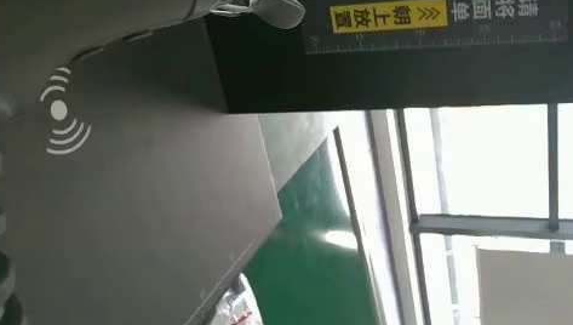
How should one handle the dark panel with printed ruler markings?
Hold it gently by its edges and avoid scratching the printed markings.
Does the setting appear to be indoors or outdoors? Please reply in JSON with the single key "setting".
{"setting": "indoors"}
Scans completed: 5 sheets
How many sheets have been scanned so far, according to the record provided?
According to the record, 5 sheets have been scanned.
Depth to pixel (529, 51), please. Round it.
36cm
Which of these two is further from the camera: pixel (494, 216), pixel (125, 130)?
pixel (494, 216)
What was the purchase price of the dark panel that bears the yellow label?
Cannot be determined from the photo.
